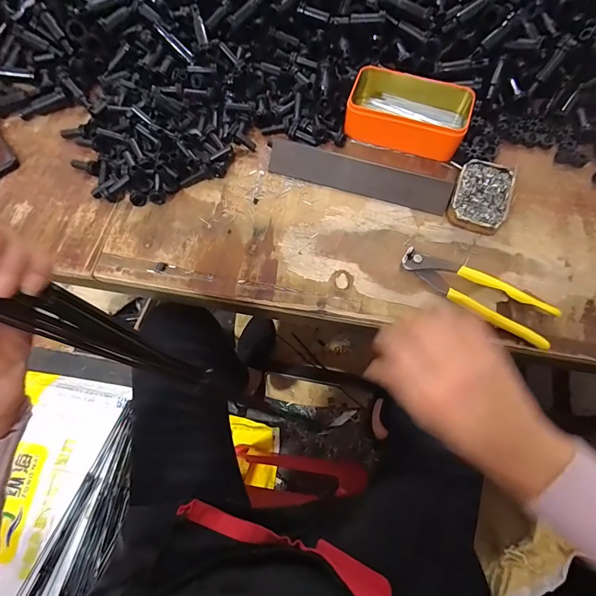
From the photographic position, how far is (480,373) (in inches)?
10.60

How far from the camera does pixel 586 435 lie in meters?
0.73

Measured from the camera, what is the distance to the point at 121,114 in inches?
17.85

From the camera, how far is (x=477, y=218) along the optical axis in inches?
16.23

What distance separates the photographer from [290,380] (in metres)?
1.07

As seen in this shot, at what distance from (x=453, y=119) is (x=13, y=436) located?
0.54 m

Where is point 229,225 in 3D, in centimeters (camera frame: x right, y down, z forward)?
(-8.0, -8.5, 42.7)

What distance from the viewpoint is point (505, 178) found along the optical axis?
0.42 meters

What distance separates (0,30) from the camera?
518mm

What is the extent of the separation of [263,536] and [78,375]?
915 mm

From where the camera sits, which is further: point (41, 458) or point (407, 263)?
point (41, 458)

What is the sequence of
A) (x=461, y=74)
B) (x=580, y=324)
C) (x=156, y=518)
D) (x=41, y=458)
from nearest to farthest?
(x=580, y=324) → (x=156, y=518) → (x=461, y=74) → (x=41, y=458)

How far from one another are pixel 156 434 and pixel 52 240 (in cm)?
26.2

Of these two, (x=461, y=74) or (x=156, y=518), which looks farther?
(x=461, y=74)

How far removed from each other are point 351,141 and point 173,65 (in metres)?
0.25

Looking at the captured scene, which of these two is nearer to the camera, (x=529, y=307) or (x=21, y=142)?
(x=529, y=307)

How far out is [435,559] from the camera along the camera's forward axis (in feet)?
1.27

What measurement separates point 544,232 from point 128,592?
2.004 ft

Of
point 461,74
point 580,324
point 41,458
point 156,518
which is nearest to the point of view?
point 580,324

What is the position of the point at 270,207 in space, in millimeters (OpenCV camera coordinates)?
(-33, -109, 436)

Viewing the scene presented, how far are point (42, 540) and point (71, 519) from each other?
80 millimetres

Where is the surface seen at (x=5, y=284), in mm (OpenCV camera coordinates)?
(-168, -8, 209)

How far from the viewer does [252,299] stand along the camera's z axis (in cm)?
39.9
